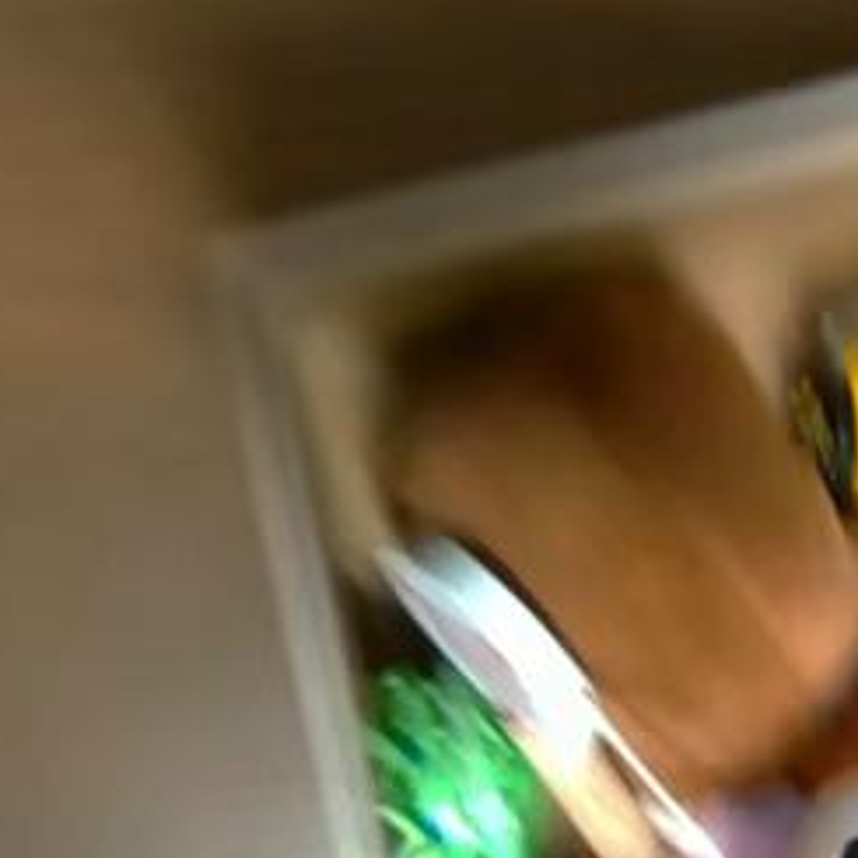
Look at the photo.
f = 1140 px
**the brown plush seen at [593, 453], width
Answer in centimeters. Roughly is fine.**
5 cm

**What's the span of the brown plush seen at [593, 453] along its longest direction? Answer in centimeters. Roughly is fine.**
11 cm

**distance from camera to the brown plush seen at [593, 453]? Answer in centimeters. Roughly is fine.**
20 cm

